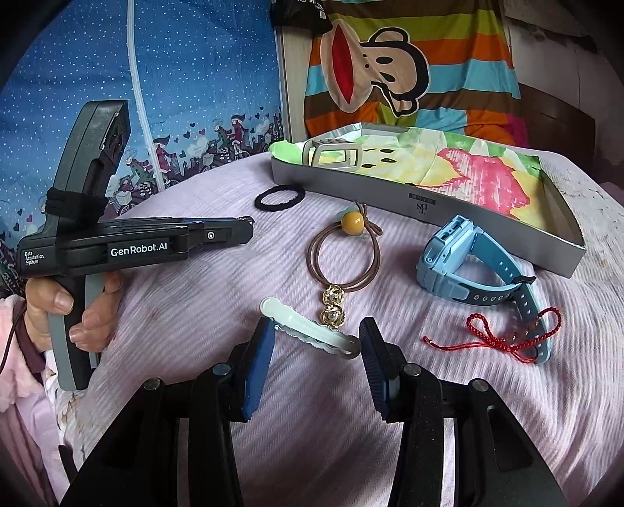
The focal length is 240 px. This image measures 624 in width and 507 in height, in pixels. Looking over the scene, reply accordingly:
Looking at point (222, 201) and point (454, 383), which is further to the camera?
point (222, 201)

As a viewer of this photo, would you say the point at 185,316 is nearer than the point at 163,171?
Yes

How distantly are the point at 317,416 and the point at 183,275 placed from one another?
0.13 m

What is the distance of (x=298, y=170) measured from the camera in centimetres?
24.0

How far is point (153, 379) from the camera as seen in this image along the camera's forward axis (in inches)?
2.52

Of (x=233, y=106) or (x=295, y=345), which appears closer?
(x=295, y=345)

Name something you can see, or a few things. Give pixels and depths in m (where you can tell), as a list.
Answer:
- pale green hair clip (307, 331): 0.116 m
- red cord bracelet (503, 335)
- blue watch (468, 268): 0.144 m
- yellow bead (353, 224): 0.175 m

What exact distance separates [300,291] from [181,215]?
0.511 ft

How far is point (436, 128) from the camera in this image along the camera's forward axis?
37.02 inches

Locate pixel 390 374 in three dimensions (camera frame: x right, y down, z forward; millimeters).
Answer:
(27, 39, 74)

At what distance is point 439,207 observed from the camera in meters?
0.17

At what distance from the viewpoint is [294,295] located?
15.6 centimetres

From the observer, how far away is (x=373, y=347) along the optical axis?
0.09 m

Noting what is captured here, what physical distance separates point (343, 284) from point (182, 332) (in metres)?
0.11

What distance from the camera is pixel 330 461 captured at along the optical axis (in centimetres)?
7.8

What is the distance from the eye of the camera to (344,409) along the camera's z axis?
0.322 ft

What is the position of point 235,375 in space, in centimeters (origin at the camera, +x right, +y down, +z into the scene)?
(-2.7, 4.0, 7.5)

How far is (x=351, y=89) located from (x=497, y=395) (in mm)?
1444
